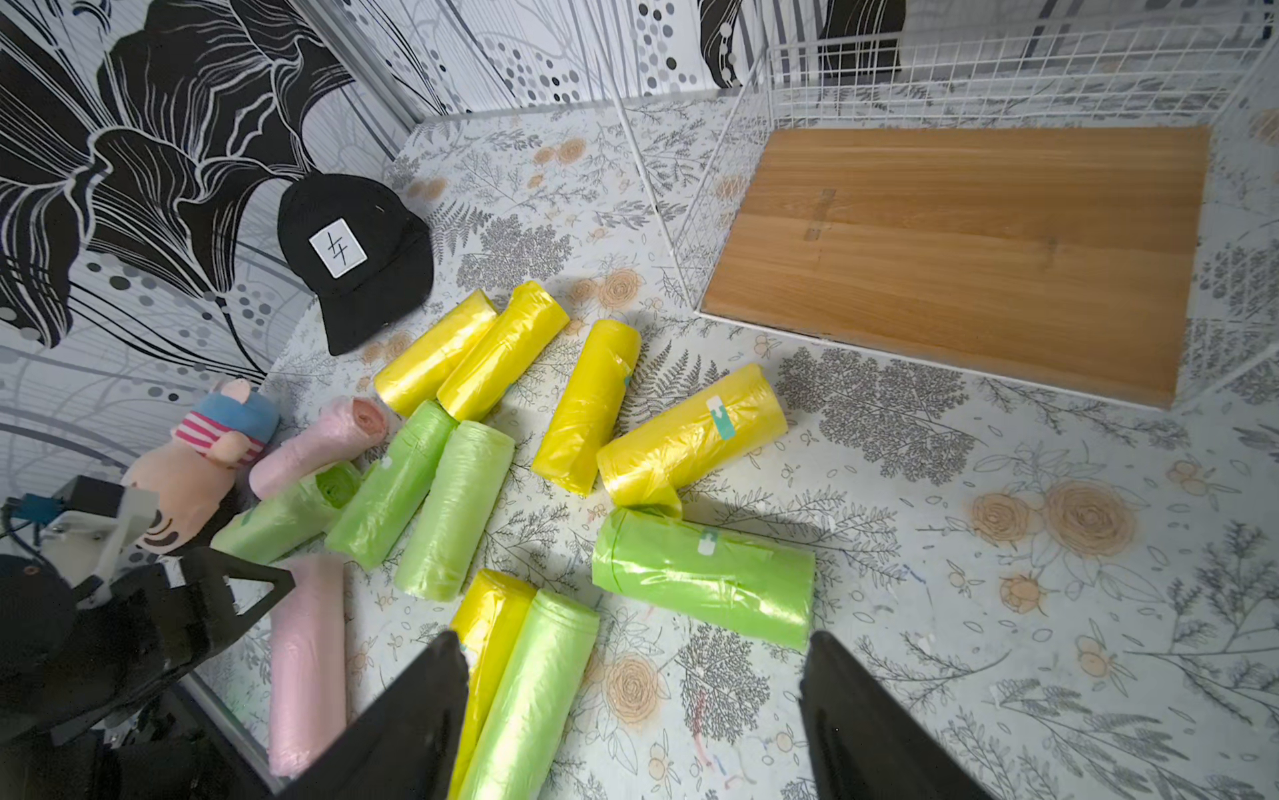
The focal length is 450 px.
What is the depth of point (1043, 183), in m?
0.316
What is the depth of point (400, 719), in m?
0.071
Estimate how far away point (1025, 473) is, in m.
0.270
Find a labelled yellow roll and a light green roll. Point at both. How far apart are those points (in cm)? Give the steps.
Labelled yellow roll: pixel (579, 431), depth ≈ 34.3 cm
Light green roll: pixel (526, 721), depth ≈ 28.0 cm
Offset in the image plane ≈ 16.6 cm
Depth offset = 34.3 − 28.0 = 6.3 cm
Total distance = √(offset in the image plane² + depth offset²) = √(16.6² + 6.3²) = 17.8 cm
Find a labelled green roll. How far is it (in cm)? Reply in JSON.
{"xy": [375, 518], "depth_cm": 38.6}
